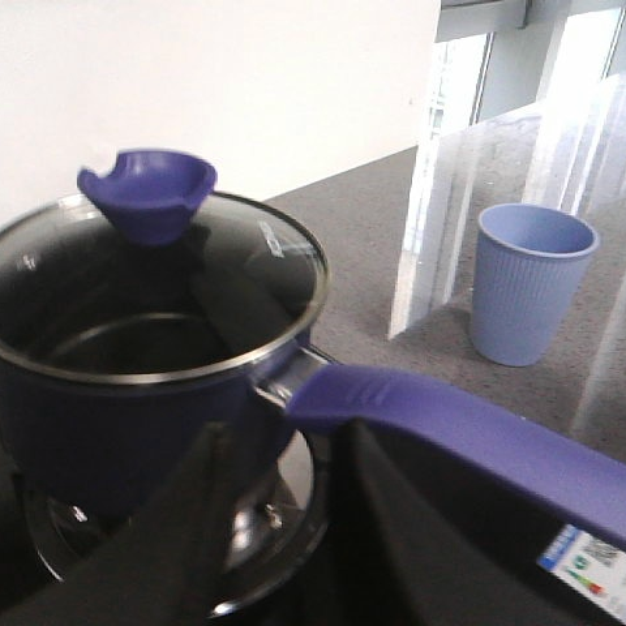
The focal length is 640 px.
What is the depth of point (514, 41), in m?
1.67
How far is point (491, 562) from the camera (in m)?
0.07
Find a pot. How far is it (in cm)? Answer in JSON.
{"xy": [95, 273], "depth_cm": 29.3}
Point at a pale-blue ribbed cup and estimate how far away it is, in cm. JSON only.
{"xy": [518, 251], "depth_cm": 43.8}
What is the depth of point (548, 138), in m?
0.95
